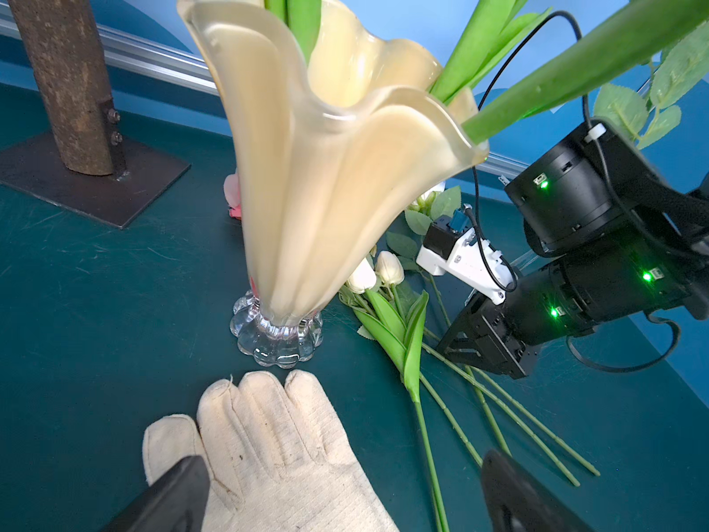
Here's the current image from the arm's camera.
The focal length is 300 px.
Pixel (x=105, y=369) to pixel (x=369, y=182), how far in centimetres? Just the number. 23.1
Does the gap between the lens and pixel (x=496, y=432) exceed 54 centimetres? No
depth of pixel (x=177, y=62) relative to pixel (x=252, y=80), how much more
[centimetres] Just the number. 25.7
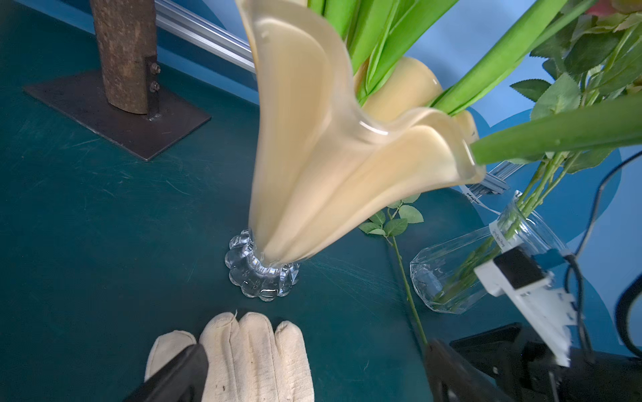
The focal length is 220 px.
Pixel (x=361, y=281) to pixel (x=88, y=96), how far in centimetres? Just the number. 41.3
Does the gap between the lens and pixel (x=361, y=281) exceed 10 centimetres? Yes
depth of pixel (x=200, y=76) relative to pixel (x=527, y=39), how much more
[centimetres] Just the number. 28.2
